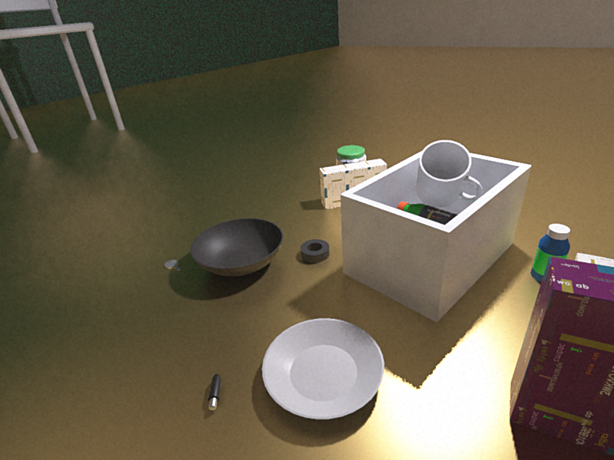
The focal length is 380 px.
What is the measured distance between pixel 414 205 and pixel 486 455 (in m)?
0.412

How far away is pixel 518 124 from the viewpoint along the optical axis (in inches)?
56.47

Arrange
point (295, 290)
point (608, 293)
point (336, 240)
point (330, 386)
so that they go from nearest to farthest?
point (608, 293) → point (330, 386) → point (295, 290) → point (336, 240)

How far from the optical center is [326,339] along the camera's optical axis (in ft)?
1.915

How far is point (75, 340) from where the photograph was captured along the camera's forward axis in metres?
0.635

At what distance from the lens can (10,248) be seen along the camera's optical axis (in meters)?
0.918

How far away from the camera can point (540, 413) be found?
43.2 cm

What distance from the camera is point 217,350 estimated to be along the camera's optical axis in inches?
23.27

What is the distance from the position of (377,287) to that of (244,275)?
264 mm

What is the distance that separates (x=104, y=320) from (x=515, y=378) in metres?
0.652

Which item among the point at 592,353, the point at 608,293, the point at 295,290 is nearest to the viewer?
the point at 608,293

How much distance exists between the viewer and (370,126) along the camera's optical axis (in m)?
1.567

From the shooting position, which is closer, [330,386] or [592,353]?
[592,353]

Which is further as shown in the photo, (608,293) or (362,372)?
(362,372)

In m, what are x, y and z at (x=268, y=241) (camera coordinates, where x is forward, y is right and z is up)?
(0.820, -0.084, -0.024)

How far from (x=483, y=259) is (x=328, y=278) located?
283 mm

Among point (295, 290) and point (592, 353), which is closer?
point (592, 353)

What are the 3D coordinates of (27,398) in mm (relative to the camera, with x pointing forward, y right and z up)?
(542, -403, -242)

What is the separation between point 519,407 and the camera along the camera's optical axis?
1.446ft

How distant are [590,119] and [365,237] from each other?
1.315 meters

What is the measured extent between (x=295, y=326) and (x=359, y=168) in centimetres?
47.8

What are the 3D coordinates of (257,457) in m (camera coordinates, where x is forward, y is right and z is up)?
(0.446, -0.059, -0.269)

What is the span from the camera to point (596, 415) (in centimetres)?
40.0
